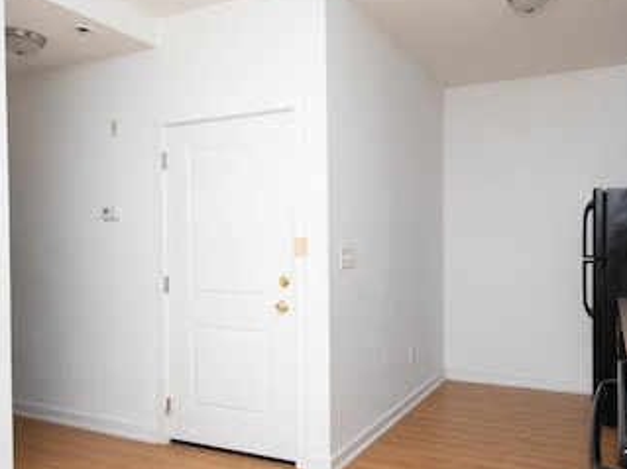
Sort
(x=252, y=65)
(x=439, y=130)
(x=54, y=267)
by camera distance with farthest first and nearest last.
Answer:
(x=439, y=130) → (x=54, y=267) → (x=252, y=65)

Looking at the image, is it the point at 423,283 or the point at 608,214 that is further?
the point at 423,283

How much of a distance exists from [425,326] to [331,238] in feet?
5.59

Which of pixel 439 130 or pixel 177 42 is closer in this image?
pixel 177 42

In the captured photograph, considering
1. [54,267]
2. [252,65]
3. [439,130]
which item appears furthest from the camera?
[439,130]

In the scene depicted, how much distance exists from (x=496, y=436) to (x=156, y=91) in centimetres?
300

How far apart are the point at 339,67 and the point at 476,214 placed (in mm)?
2172

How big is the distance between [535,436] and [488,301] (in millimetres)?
1460

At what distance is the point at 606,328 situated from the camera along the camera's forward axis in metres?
3.32

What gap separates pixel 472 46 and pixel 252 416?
9.29 ft

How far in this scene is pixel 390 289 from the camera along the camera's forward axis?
351 centimetres

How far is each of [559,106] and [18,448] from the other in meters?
4.47

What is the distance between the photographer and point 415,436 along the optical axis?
3270 mm

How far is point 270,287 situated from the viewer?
9.99 ft

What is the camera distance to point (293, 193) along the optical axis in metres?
2.93

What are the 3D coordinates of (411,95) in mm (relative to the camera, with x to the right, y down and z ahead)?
(755, -1037, 3916)

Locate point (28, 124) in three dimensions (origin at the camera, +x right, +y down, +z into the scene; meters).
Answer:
(-1.91, -0.75, 3.90)

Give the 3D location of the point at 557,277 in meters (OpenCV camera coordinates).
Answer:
(2.00, 0.35, 4.10)

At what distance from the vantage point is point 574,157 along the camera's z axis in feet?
13.3

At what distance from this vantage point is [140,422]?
344 cm

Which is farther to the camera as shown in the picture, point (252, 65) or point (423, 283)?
point (423, 283)

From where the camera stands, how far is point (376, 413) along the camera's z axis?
3.31 meters

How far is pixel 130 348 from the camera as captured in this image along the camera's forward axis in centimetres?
348
